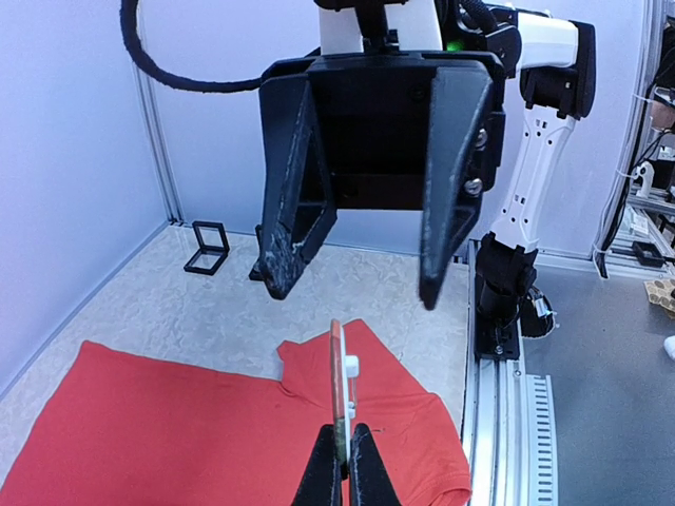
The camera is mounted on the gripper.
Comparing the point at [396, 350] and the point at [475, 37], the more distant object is the point at [396, 350].
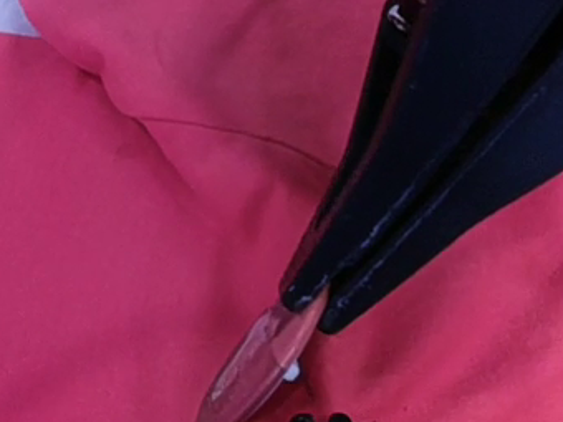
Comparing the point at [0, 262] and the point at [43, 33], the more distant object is the point at [43, 33].
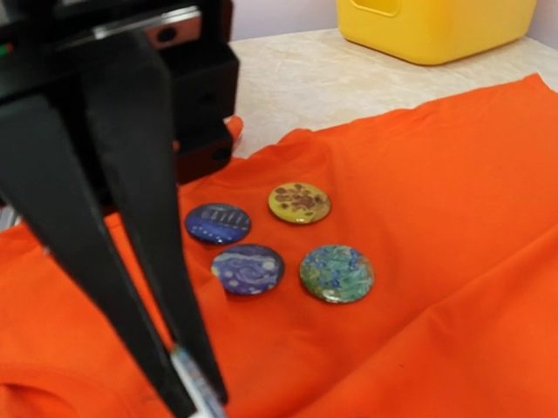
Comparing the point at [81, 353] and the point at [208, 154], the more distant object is the point at [81, 353].
